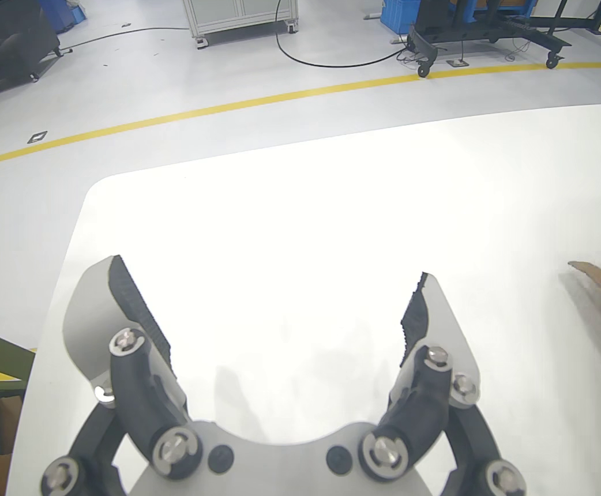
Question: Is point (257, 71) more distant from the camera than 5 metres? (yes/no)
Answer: no

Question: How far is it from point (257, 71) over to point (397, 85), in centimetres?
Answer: 100.7 centimetres

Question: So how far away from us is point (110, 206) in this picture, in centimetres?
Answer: 30.6 centimetres

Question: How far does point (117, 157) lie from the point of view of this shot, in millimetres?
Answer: 1495 millimetres

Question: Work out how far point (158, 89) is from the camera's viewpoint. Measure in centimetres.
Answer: 201.9 centimetres

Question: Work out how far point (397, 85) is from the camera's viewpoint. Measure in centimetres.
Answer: 181.4 centimetres

